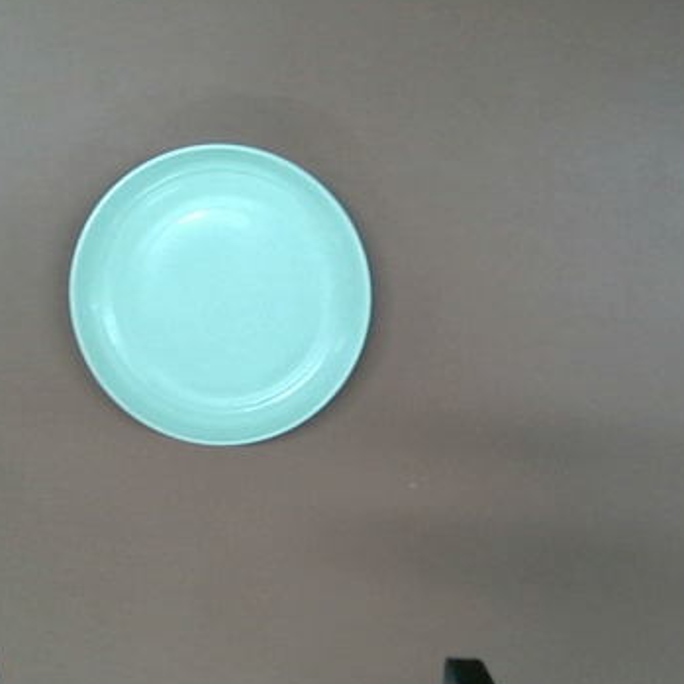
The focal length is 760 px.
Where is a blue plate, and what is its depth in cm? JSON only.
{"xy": [222, 287], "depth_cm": 52.1}
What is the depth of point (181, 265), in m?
0.517
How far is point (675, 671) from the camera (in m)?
0.589
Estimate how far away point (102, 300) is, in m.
0.517
